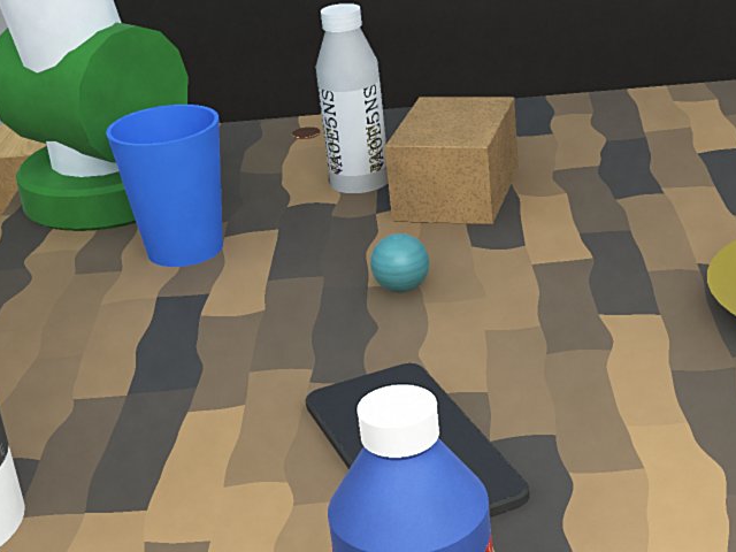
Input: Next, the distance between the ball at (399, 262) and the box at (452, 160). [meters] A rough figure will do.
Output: ~0.12 m
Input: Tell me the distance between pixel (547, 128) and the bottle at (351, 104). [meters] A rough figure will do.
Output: ~0.20 m
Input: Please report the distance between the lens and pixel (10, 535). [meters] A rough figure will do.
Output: ~0.73 m
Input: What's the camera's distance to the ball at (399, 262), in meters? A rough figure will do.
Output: ~0.91 m
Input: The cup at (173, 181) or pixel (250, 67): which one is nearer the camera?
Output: the cup at (173, 181)
